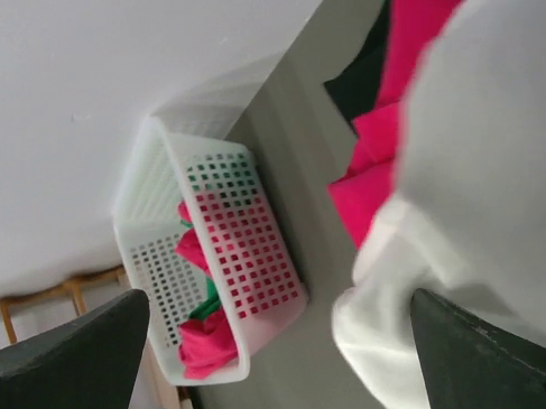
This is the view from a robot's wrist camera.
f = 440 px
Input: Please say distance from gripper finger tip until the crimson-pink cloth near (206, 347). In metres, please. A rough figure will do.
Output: 0.28 metres.
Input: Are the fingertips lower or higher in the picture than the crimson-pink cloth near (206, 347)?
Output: Higher.
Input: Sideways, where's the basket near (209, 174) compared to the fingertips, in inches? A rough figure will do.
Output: Left: 3 inches.
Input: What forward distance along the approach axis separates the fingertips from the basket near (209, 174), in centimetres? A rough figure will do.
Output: 24 centimetres.
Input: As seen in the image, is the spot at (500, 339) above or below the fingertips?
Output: Below.
